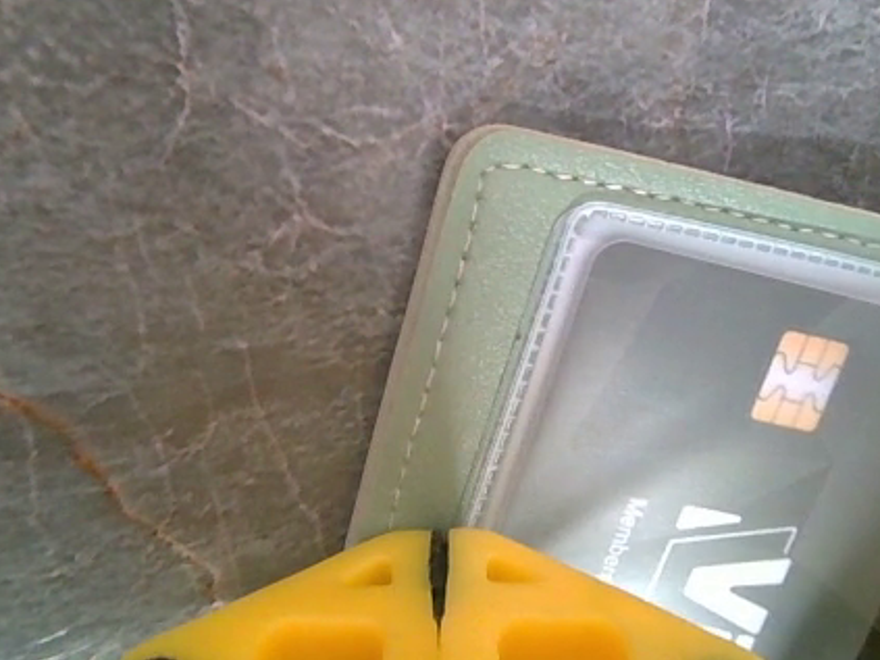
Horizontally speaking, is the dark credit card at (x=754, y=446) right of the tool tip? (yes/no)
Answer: Yes
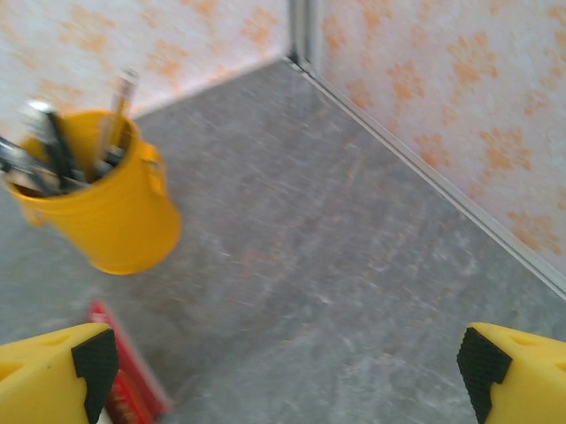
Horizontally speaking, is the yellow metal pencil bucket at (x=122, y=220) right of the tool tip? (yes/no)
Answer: No
